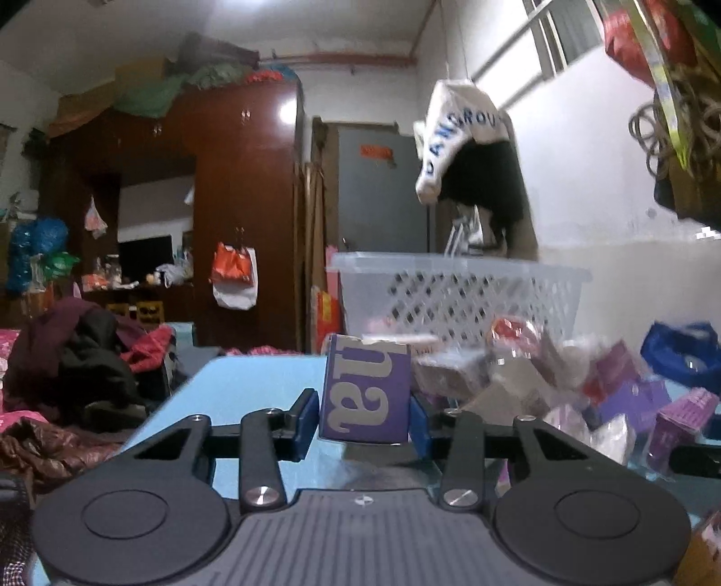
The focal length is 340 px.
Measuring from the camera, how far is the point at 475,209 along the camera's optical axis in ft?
4.576

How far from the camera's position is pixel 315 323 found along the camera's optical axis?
2541 mm

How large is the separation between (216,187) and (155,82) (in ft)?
4.224

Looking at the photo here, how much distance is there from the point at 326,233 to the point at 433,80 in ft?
5.135

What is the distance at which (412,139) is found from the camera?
2.533 metres

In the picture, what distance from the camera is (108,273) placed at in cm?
233.7

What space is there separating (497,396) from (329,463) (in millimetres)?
110

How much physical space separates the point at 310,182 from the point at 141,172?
153.6 centimetres

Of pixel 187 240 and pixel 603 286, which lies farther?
pixel 187 240

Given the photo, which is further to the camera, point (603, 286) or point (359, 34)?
point (359, 34)

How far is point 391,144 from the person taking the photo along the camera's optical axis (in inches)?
99.27

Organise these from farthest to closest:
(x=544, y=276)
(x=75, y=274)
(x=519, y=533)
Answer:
(x=75, y=274), (x=544, y=276), (x=519, y=533)

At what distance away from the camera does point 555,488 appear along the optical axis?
56 mm

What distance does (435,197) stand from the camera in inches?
47.73

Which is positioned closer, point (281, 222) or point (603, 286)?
point (603, 286)

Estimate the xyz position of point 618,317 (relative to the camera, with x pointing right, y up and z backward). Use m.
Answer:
(0.759, 0.010, -0.776)

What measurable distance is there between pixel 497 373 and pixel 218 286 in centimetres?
234.4

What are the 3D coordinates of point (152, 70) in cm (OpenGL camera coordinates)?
(-183.7, 219.9, -189.4)

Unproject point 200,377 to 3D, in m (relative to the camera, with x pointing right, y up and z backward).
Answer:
(-0.178, -0.063, -0.340)

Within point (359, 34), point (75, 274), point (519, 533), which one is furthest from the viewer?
point (359, 34)

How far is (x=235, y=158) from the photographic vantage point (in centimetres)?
214.4

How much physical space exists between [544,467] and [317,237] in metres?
2.683

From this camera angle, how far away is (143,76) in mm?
1889
